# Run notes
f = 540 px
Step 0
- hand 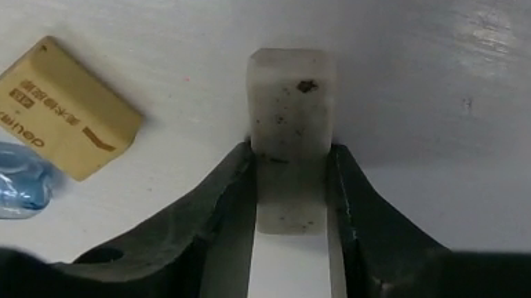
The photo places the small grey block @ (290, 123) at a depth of 129 millimetres.
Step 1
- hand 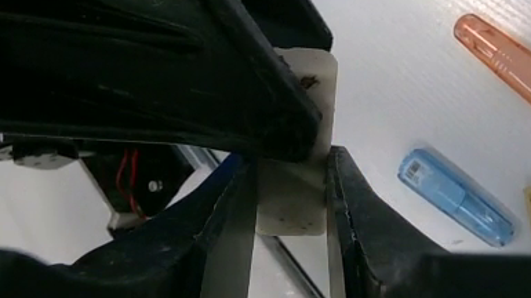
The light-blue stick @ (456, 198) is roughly 30 millimetres across.
